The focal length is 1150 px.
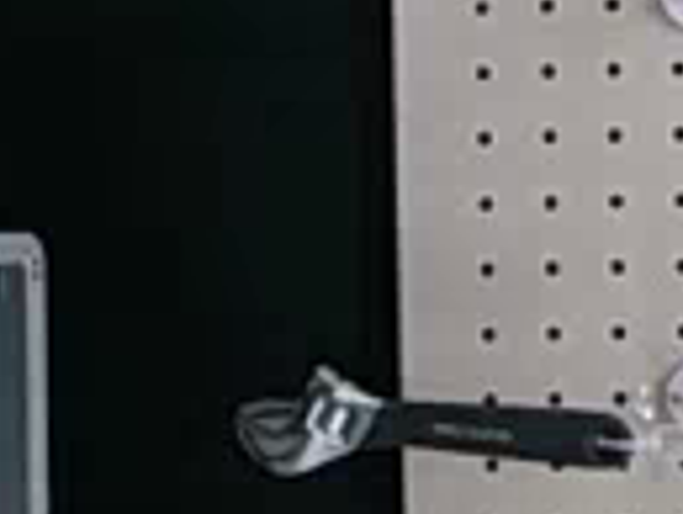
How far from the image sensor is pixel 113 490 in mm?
586

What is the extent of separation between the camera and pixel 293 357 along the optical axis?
0.558 meters

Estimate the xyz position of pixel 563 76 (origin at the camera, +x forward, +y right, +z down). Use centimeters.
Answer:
(49.7, 9.7, -7.9)

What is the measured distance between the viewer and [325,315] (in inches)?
21.75

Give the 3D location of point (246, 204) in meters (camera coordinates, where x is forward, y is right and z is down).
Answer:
(0.560, -0.041, -0.025)

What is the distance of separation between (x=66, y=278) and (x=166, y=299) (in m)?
0.049

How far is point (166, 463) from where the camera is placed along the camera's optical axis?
57.8cm

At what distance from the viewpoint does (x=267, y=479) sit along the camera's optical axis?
1.852ft

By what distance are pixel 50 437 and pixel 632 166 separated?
0.996ft

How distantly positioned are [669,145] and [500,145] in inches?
2.96

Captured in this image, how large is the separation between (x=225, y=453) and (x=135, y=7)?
213mm

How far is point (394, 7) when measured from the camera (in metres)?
0.517

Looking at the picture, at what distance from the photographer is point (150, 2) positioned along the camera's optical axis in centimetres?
56.9

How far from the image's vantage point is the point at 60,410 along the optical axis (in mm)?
591

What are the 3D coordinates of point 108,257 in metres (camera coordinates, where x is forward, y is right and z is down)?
(0.580, -0.104, -0.001)

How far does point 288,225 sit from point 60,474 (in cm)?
16.1

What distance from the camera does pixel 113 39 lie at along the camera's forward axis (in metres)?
0.574
